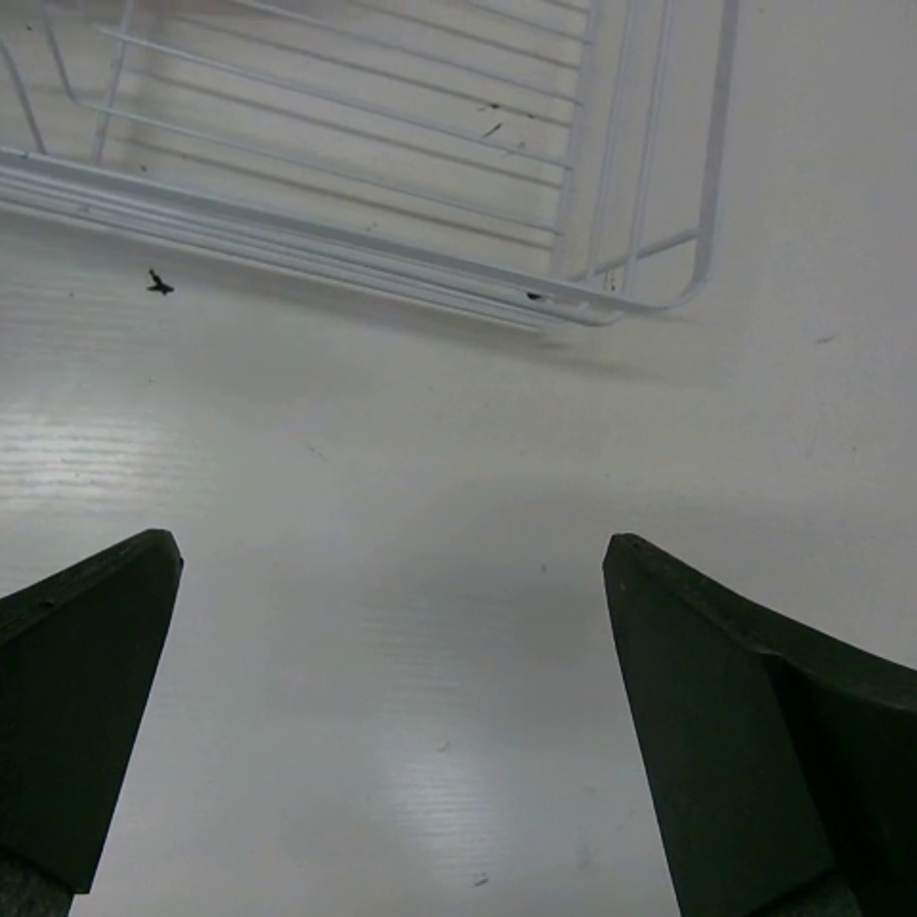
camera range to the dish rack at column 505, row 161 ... 34.7 centimetres
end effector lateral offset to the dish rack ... right 4.5 centimetres
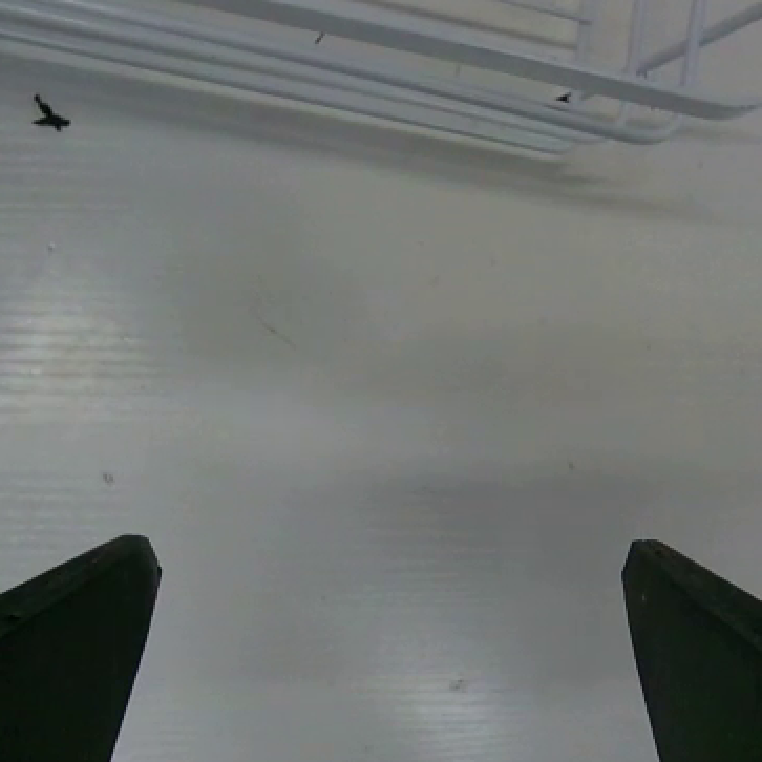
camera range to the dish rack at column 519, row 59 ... 16.9 centimetres
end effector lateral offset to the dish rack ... right 2.6 centimetres
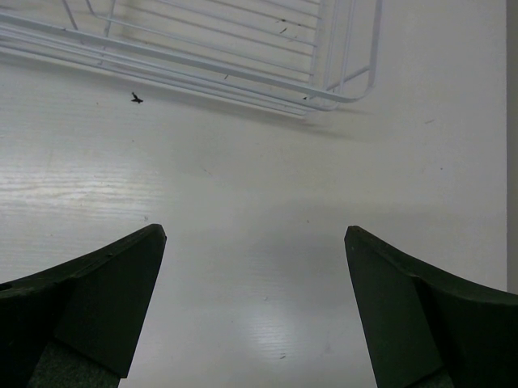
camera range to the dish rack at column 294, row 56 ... 33.7 centimetres
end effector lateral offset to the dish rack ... right 3.4 centimetres
